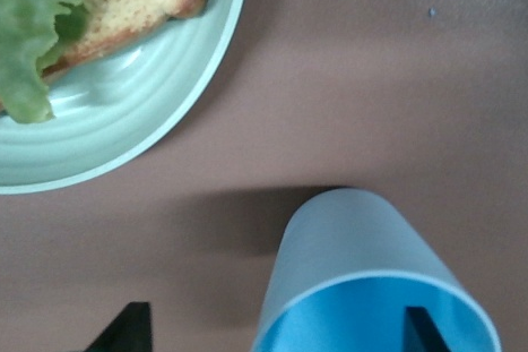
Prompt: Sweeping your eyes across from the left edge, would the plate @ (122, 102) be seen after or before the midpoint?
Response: before

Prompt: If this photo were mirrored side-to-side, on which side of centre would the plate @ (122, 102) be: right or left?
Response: right

